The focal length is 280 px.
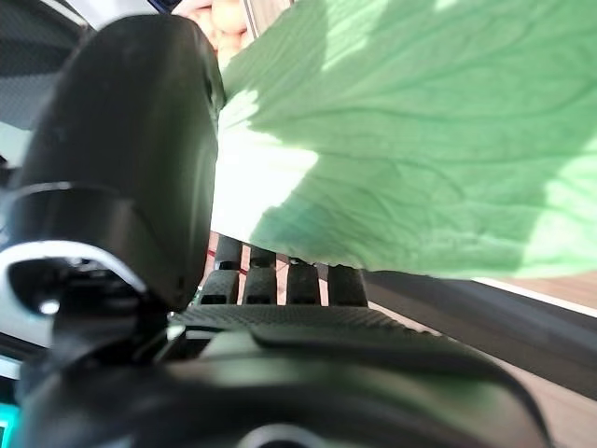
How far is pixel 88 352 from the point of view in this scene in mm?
49

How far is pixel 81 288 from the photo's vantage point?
51 millimetres

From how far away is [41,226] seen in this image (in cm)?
4.3

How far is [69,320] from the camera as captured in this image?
50 millimetres

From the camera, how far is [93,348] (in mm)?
49

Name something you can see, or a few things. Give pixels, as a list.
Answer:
- leaf (420, 140)
